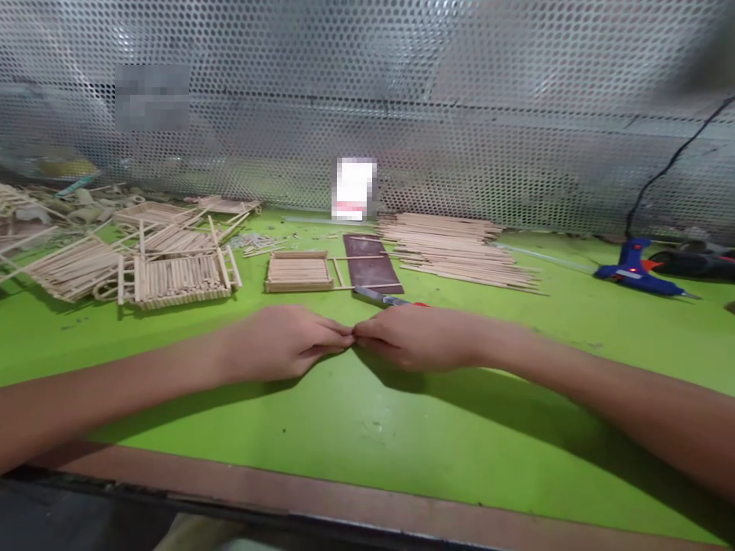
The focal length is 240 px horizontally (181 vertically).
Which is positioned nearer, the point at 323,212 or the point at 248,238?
the point at 248,238

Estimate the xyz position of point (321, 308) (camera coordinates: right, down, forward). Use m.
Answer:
(-0.064, 0.059, 0.319)

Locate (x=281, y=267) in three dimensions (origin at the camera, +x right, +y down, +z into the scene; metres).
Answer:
(-0.137, -0.016, 0.362)

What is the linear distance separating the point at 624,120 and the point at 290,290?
63.8 centimetres

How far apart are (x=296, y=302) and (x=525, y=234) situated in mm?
611

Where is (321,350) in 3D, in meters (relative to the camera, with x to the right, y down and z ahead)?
(-0.047, 0.098, 0.235)

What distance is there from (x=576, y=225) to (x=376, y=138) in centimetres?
54.5

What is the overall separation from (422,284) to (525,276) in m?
0.190

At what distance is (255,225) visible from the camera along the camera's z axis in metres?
0.489

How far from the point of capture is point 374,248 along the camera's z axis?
1.560 ft

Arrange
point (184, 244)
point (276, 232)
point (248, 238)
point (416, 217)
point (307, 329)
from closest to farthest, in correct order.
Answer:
point (307, 329) → point (184, 244) → point (248, 238) → point (276, 232) → point (416, 217)

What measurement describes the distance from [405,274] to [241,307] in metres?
0.261

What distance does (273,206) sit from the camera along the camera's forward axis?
22.56 inches

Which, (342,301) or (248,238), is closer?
(342,301)

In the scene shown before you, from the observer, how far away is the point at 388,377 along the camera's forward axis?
24.7cm

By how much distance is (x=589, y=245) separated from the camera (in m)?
0.644

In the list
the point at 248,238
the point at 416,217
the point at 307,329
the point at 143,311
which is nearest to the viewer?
the point at 307,329

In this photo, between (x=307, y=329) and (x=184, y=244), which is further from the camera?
(x=184, y=244)

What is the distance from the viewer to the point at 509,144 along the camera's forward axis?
480mm

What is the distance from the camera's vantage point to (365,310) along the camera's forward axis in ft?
1.077

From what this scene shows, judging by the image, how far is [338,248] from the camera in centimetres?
45.7

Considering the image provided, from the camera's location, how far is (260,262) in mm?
383

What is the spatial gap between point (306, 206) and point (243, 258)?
28.7cm
